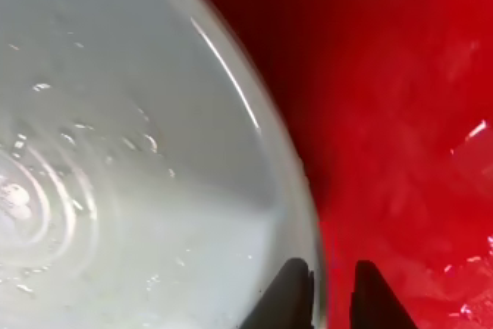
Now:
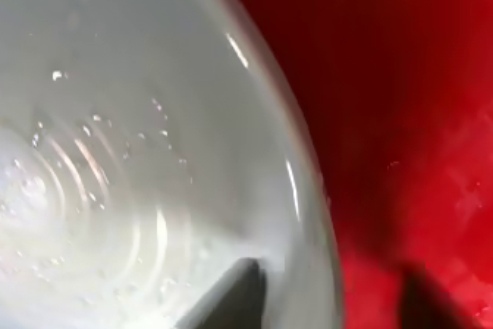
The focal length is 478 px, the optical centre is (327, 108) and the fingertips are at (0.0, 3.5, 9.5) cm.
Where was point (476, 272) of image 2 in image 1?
[397, 249]
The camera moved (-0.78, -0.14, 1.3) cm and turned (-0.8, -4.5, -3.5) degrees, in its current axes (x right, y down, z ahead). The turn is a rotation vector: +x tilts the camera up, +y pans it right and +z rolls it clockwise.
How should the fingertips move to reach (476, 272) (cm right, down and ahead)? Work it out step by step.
Match in image 1: (397, 249)
Lens distortion: small
Corrected for the turn = (397, 249) rotated by (0.8, 4.5, 3.5) degrees = (427, 249)
Shift in x = 427 − 476 = -49 px
Pixels from centre = 427 − 327 = 100 px
Depth = (focal length × move right − pixels from centre × move ahead) / shift = (478 × (-0.78) − 100 × 1.3) / (-49) = (-372.84 − 130) / (-49) = -502.84 / (-49) = 10.3 cm
Right of the camera = (x − centre x) × depth / focal length = (476 − 327) × 10.3 / 478 = 3.2 cm
Down from the camera = (y − centre y) × depth / focal length = (272 − 108) × 10.3 / 478 = 3.5 cm
From the fingertips = (right, down, depth) − fingertips = (3.2, 3.5, 10.3) − (0.0, 3.5, 9.5) = (3.2, 0.0, 0.8) cm
If I closed now, would that point be between the fingertips? maybe
